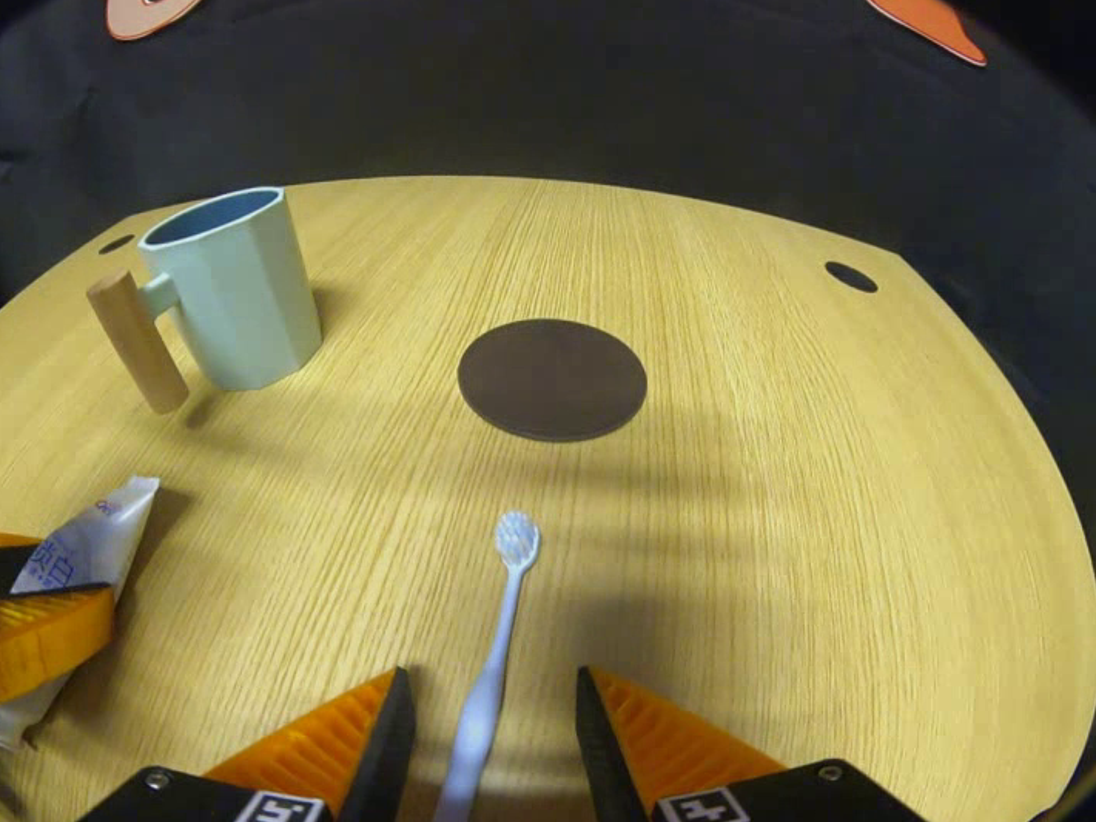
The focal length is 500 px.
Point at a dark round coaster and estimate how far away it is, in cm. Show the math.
Position in the image: (554, 380)
Endpoints: (458, 380), (646, 380)
Size in the image = 646 - 458 = 188 px
Actual size ≈ 9.3 cm
Depth = focal length * actual size / size in the image = 500 * 9.3 / 188 = 24.7 cm
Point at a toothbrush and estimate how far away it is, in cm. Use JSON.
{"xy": [483, 714], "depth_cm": 13.2}
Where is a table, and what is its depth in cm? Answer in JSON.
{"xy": [806, 545], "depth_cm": 16.9}
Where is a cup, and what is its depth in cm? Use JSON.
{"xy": [233, 290], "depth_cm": 18.9}
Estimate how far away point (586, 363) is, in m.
0.243
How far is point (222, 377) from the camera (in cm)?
22.9
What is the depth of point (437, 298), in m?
0.288
